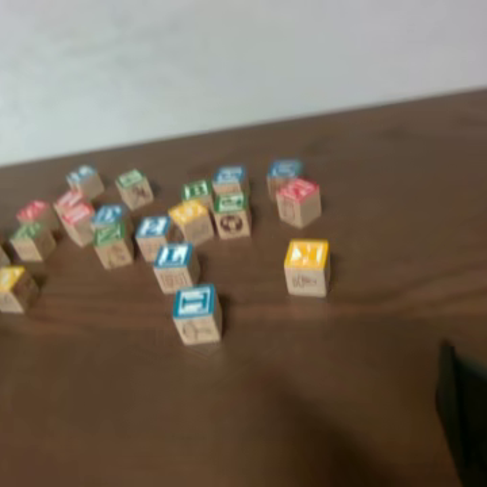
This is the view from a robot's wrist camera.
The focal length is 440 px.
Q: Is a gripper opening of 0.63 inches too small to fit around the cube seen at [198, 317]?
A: Yes
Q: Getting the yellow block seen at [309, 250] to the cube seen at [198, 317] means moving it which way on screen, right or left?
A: Left
